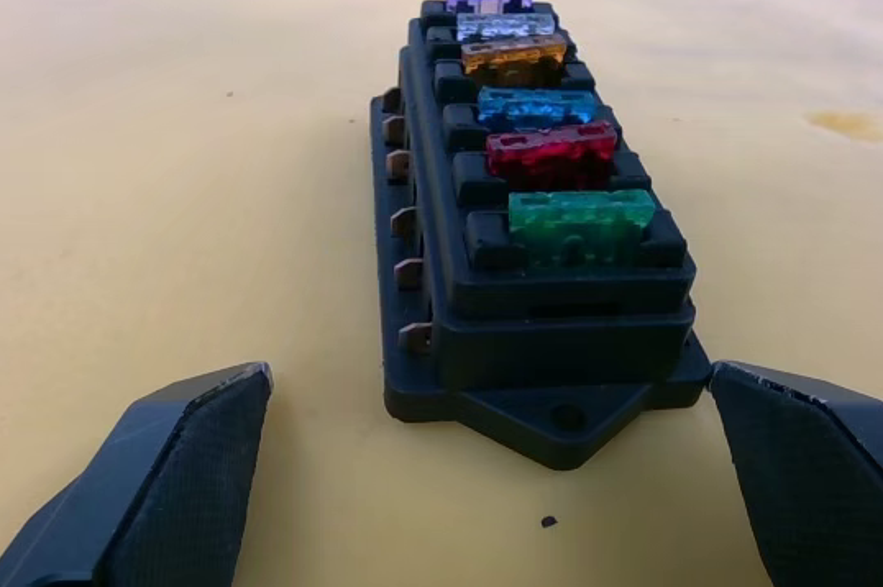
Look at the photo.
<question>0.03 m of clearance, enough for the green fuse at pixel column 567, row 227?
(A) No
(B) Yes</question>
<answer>(B) Yes</answer>
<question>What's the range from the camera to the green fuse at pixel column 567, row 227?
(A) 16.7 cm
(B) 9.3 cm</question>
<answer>(B) 9.3 cm</answer>
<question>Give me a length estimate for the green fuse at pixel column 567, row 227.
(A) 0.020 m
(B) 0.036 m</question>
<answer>(A) 0.020 m</answer>
